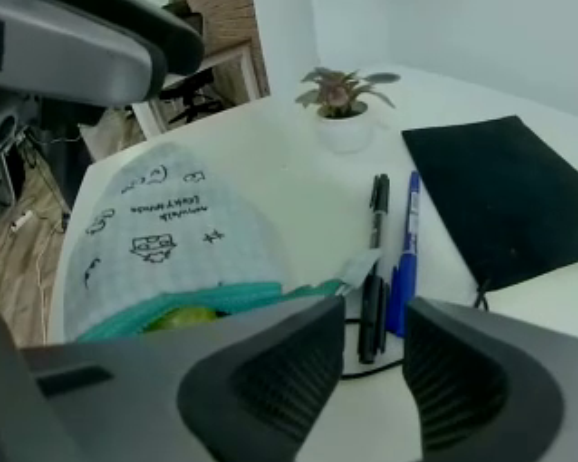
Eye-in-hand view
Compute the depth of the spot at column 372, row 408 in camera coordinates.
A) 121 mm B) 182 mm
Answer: A)
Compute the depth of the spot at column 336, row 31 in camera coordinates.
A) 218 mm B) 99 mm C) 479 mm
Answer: C)
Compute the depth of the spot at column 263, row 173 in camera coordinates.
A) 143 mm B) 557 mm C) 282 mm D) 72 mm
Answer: C)
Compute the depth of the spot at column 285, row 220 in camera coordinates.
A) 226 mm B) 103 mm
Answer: A)
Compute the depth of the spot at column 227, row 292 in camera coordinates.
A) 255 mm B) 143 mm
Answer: B)
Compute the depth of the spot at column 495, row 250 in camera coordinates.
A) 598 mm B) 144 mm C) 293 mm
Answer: B)
